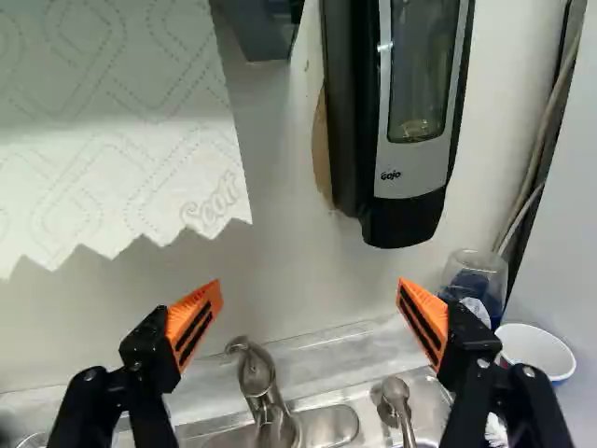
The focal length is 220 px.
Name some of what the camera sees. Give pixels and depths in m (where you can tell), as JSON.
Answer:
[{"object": "soap dispenser", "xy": [396, 122], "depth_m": 0.200}, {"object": "wall", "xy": [303, 281], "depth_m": 0.378}, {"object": "paper towel", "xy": [104, 122], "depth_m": 0.095}, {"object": "clear cup", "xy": [478, 271]}]

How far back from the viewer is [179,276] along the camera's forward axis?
33.7 cm

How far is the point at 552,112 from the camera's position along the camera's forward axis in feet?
0.997

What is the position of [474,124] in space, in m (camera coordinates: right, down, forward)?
(0.238, -0.155, 0.314)

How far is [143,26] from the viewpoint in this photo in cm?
8.8

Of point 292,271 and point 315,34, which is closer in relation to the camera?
point 315,34

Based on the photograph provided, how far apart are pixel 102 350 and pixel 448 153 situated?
57.8 centimetres

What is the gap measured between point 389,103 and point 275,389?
1.182ft

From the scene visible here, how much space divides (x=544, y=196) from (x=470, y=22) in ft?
0.877

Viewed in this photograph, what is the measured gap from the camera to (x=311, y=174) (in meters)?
0.305

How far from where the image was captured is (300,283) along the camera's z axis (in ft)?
1.243

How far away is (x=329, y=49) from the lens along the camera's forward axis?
22.8 centimetres

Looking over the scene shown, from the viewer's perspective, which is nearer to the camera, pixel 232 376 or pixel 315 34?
pixel 315 34

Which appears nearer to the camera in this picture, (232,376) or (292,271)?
(292,271)

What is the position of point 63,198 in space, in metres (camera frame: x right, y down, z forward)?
(-0.107, -0.016, 0.096)

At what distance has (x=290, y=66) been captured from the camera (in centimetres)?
25.0

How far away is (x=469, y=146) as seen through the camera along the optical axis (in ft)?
1.071

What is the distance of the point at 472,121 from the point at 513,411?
1.146 ft
